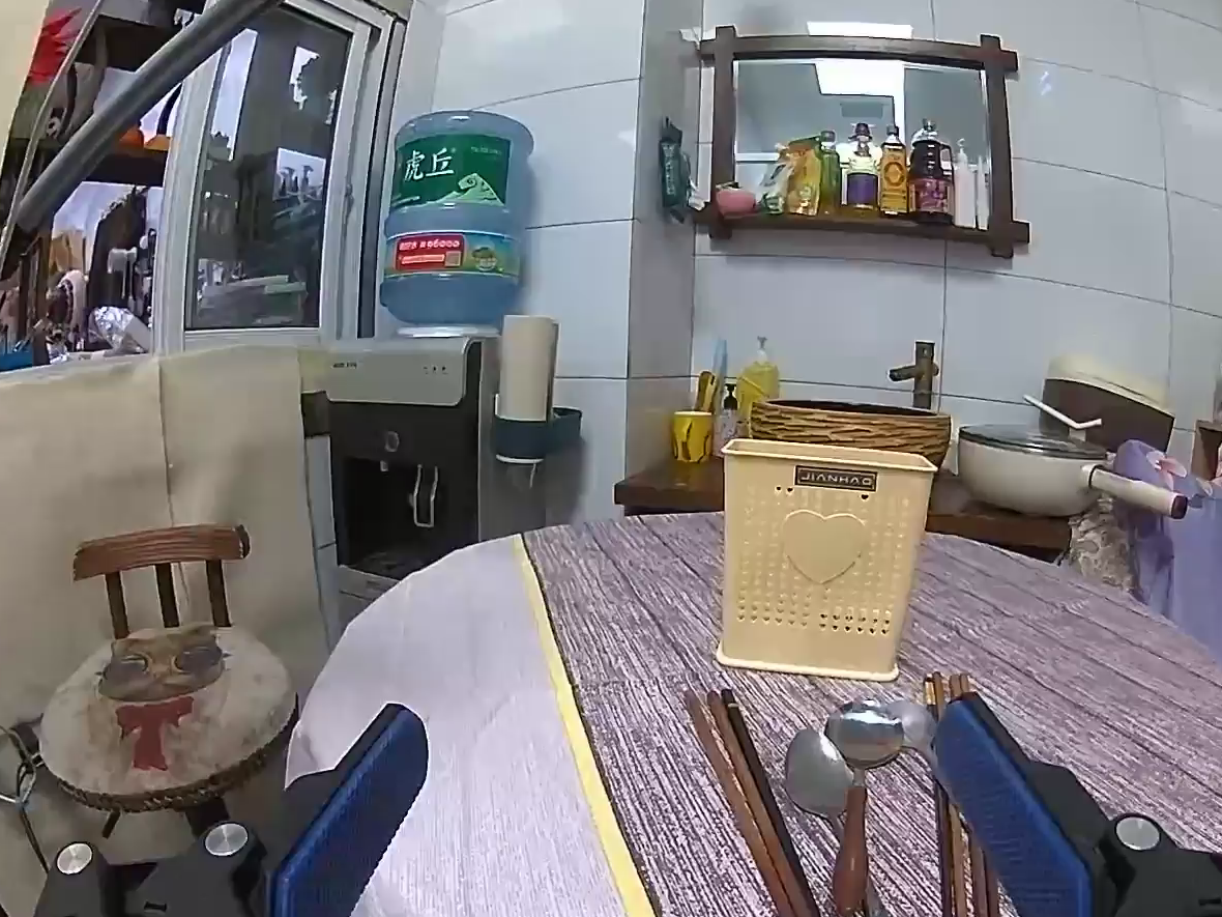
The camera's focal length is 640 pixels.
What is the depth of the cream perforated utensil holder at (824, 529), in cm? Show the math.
Real size ~ 12.8 cm
Edges: (725, 552), (914, 568)
Apparent size = sqrt((914 - 725)**2 + (568 - 552)**2) = 190 px
Depth = focal length * real size / apparent size = 640 * 12.8 / 190 = 43.1 cm
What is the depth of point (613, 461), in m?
1.17
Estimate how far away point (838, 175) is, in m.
1.23
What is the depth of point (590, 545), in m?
0.71
